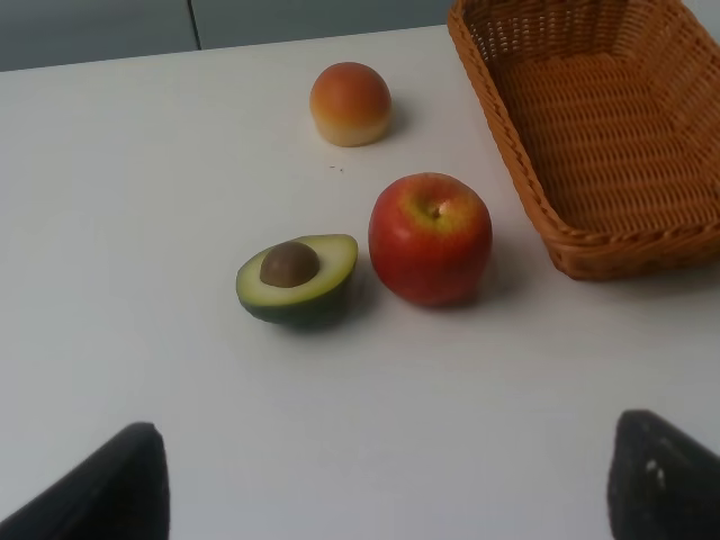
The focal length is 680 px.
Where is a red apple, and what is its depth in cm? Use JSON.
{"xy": [430, 236], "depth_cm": 42.1}
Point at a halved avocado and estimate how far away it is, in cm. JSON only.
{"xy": [298, 278], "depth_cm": 43.6}
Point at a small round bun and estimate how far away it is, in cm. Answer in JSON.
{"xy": [351, 101], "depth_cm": 54.3}
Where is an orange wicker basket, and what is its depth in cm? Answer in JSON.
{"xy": [585, 113], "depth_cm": 57.5}
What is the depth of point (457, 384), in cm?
42.8
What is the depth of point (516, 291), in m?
0.472
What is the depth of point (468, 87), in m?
0.618
